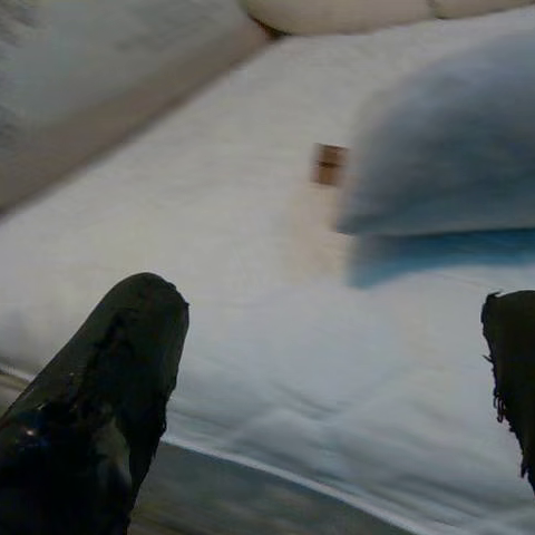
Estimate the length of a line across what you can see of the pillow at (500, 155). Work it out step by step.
Physical size ≈ 14.9 cm
Opposite edges: (487, 45), (510, 227)
Apparent size = √((510 - 487)² + (227 - 45)²) = 183 px
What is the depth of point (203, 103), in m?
0.892
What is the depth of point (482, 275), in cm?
37.8
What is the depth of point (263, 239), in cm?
48.0
